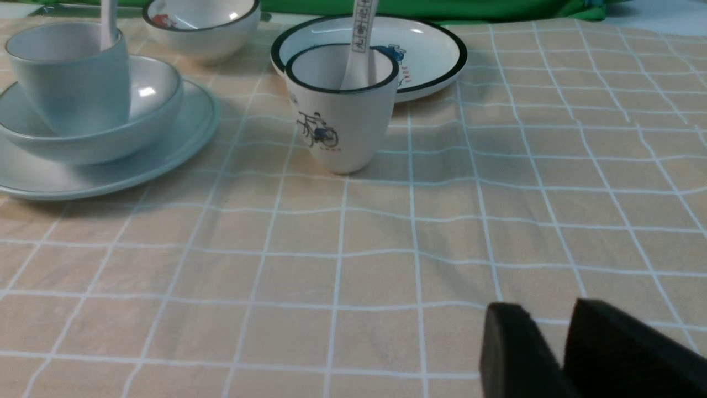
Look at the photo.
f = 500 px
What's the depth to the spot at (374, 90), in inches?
About 12.4 in

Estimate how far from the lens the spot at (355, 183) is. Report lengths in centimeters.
About 36.7 cm

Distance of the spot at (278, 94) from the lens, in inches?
About 18.3 in

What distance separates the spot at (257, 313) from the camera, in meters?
About 0.279 m

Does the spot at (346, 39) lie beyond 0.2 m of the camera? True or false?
True

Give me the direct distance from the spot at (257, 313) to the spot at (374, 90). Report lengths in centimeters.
About 15.3 cm

